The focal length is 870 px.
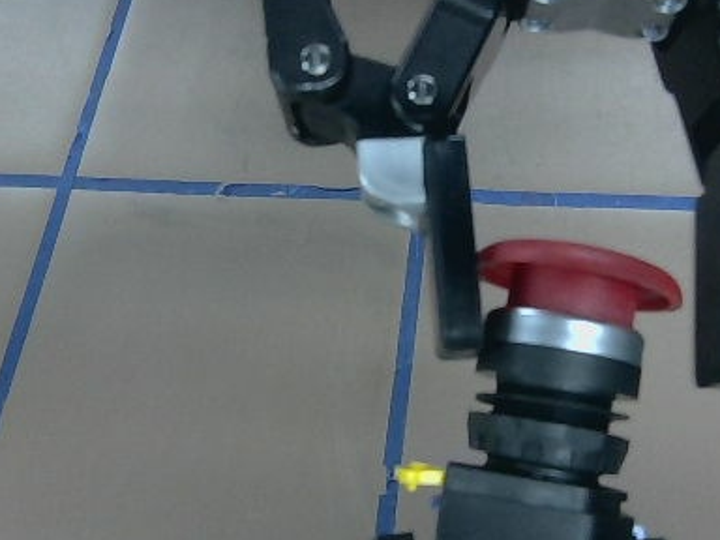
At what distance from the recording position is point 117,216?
58.7 centimetres

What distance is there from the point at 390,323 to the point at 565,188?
0.142m

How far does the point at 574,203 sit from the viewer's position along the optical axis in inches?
21.16

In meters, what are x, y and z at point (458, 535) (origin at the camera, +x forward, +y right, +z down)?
(0.137, 0.016, 0.042)

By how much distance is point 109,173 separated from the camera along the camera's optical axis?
603mm

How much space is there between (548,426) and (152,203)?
483 mm

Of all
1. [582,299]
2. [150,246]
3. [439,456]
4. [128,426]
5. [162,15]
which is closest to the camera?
[582,299]

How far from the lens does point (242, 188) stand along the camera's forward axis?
58.2cm

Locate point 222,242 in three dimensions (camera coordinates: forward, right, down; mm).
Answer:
(564, -87, -17)

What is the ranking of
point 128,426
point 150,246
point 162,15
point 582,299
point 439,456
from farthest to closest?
point 162,15 > point 150,246 > point 128,426 > point 439,456 > point 582,299

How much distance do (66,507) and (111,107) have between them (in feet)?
0.904

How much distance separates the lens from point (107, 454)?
0.513 m

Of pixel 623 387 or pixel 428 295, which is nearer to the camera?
pixel 623 387

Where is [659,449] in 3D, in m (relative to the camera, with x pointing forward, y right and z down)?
(0.462, 0.163, 0.098)

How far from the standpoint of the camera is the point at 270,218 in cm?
56.7

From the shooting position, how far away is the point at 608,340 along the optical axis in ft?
0.458

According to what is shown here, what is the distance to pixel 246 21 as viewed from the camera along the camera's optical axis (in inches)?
25.43

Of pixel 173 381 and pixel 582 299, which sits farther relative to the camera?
pixel 173 381

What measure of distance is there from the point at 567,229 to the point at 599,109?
9.4 centimetres

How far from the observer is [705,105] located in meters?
0.159

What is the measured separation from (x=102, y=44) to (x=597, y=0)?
558 millimetres

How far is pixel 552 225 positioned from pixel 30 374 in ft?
1.078

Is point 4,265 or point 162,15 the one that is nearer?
point 4,265
